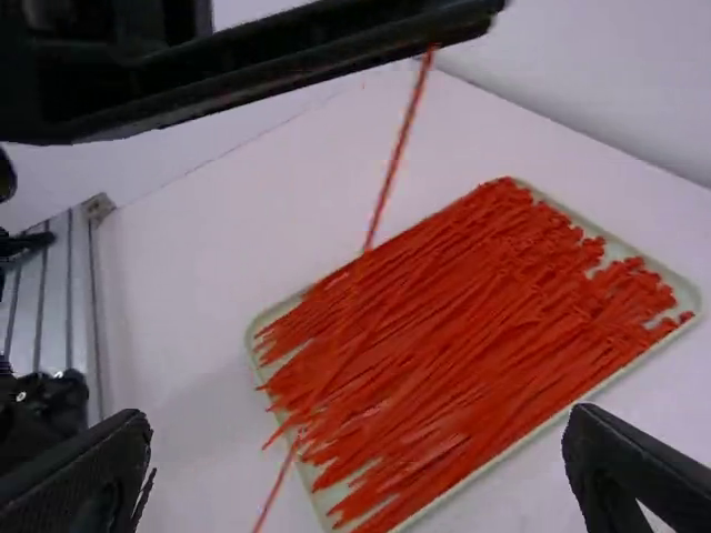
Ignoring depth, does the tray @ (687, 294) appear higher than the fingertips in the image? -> Yes.
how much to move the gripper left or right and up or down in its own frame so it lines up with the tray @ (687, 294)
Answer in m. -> It's 0.288 meters right and 0.111 meters down.
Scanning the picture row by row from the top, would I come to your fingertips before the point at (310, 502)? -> Yes.
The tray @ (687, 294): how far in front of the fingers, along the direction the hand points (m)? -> Roughly 0.263 meters ahead of the tips.
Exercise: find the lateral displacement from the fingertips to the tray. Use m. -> Estimate: 0.288 meters right.
